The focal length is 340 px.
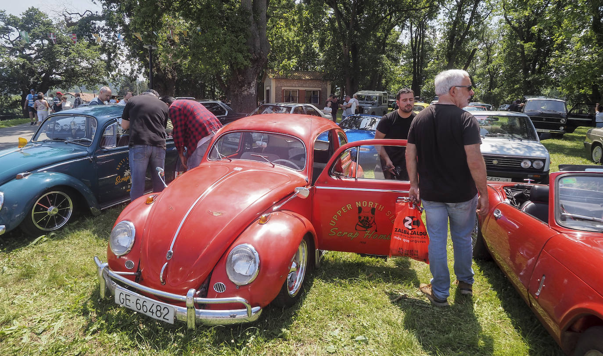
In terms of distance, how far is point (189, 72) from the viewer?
18.6 meters

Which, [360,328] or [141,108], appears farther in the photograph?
[141,108]

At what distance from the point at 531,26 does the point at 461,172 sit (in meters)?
31.9

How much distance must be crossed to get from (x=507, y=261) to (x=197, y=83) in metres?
37.9

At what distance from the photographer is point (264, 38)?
13.7 meters

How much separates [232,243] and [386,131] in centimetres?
299

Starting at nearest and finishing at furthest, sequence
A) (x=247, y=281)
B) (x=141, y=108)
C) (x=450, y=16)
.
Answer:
(x=247, y=281) → (x=141, y=108) → (x=450, y=16)

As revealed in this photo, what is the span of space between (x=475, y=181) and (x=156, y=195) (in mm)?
3087

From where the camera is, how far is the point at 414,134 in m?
3.15

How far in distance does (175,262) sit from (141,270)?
0.34 metres

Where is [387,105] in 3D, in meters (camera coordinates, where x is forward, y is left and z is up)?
(24.80, -6.21, 5.21)

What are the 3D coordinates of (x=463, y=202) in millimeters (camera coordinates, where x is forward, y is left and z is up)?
(3055, -1438, -218)

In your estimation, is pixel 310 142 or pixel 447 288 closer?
pixel 447 288

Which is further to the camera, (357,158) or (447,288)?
(357,158)

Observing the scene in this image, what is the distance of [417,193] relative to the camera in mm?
3230

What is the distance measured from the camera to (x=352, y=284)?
3.76 metres

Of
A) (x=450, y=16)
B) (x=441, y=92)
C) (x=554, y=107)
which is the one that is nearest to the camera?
(x=441, y=92)

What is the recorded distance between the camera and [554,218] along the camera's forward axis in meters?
2.82

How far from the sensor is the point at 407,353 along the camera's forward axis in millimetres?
2730

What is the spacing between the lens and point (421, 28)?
121 ft

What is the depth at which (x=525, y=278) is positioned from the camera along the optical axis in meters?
2.86

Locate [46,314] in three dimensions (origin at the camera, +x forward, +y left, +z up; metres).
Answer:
(3.12, 2.31, -1.24)

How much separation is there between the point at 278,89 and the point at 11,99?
2763 cm
